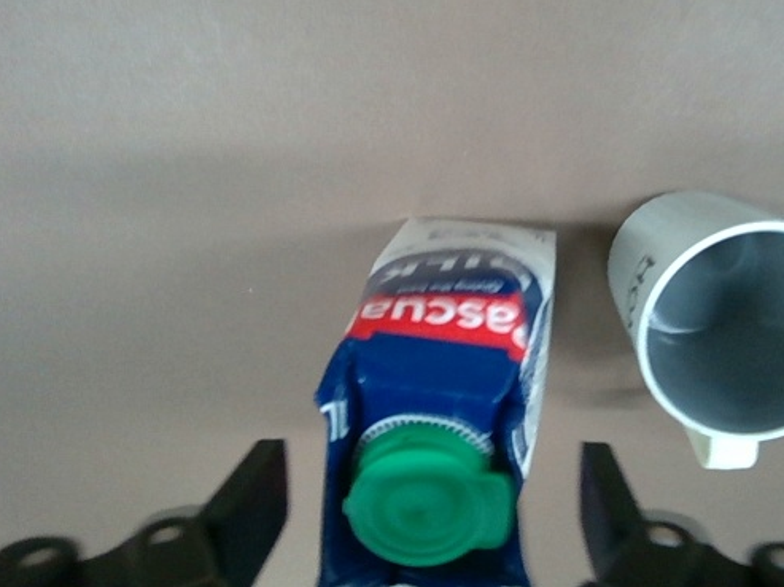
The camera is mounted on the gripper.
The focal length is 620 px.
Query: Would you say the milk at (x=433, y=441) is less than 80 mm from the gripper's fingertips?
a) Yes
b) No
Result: a)
